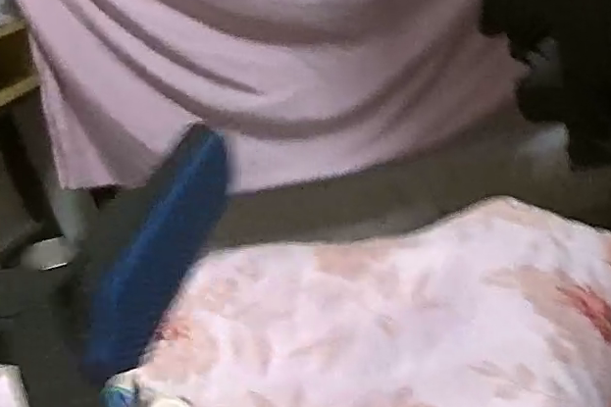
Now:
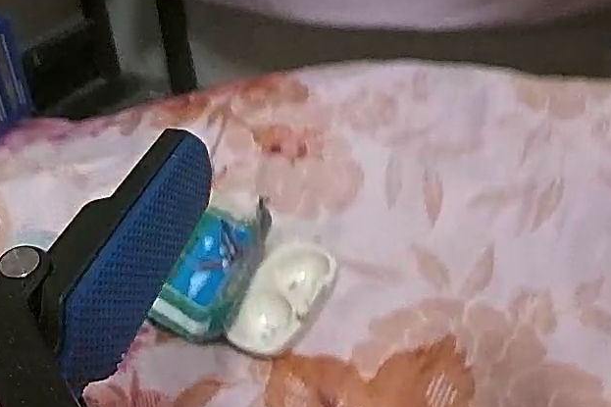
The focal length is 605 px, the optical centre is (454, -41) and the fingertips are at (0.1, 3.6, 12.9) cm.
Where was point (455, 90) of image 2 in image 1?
[278, 267]
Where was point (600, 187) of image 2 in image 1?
[376, 331]
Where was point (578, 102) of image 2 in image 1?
[362, 264]
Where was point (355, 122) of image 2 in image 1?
[209, 304]
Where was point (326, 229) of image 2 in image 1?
[193, 388]
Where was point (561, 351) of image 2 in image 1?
out of view
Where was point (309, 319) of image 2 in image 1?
out of view
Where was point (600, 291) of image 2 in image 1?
out of view
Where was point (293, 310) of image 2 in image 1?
out of view
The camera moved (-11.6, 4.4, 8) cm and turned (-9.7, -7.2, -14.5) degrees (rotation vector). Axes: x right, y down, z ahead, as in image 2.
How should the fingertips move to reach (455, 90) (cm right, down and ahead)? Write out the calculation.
Same point in image 1: (278, 267)
Lens distortion: too large to triangulate
Depth by eye ≈ 33.2 cm
Right of the camera = (x − centre x) × depth ÷ focal length = (455 − 454) × 33.2 ÷ 605 = 0.1 cm
Down from the camera = (y − centre y) × depth ÷ focal length = (90 − (-41)) × 33.2 ÷ 605 = 7.2 cm
Offset = (right, down, depth) − fingertips = (0.1, 7.2, 33.2) − (0.1, 3.6, 12.9) = (0.0, 3.6, 20.3) cm
Would closing now pinch that exact spot? no
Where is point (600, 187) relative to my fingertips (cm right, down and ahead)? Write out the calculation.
Same point in image 1: (376, 331)
Lens distortion: too large to triangulate
Depth by eye ≈ 25.2 cm
Right of the camera ≈ 6.6 cm
Down from the camera ≈ 10.2 cm
Offset = (right, down, depth) − fingertips = (6.6, 10.2, 25.2) − (0.1, 3.6, 12.9) = (6.5, 6.6, 12.3) cm
Would closing now pinch that exact spot? no
